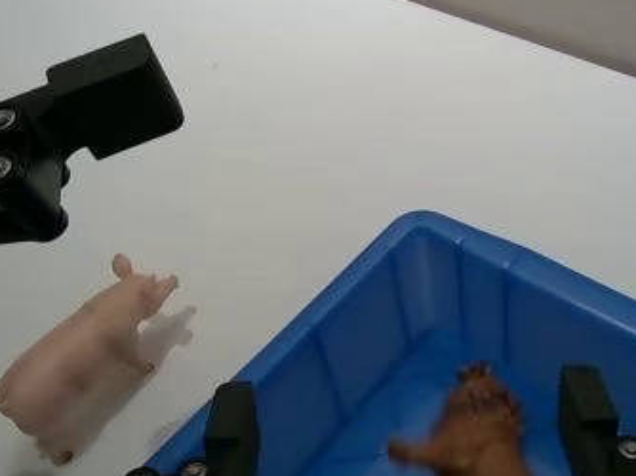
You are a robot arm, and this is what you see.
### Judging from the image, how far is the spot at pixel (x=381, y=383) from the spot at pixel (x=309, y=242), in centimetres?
Roughly 10.4 centimetres.

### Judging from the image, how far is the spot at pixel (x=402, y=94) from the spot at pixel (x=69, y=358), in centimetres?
Roughly 26.7 centimetres.

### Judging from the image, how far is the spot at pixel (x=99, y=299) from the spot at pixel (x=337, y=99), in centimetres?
Roughly 22.0 centimetres.

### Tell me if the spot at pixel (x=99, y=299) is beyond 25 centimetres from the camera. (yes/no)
Yes.

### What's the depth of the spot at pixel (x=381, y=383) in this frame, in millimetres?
Roughly 342 millimetres.

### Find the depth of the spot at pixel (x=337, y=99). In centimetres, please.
Roughly 49.6 centimetres.

